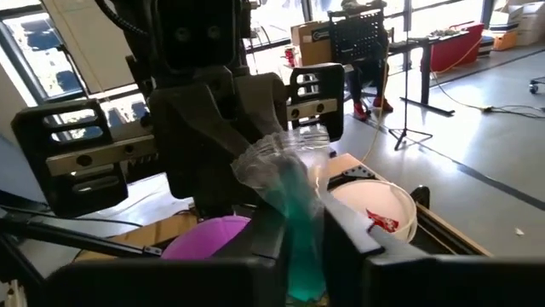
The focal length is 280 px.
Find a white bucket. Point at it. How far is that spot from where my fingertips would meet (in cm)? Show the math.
Where the fingertips would meet: pixel (305, 201), depth ~ 10.9 cm
White bucket: pixel (375, 195), depth ~ 50.7 cm
Ahead = object depth - fingertip depth = 50.7 - 10.9 = 39.8 cm
Right of the fingertips ~ 16.9 cm
Down from the fingertips ~ 5.8 cm
Distance = sqrt(ahead**2 + right**2 + down**2) = sqrt(39.8**2 + 16.9**2 + 5.8**2) = 43.6 cm
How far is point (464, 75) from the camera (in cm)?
363.5
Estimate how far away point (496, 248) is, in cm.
144.0
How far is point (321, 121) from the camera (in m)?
0.206
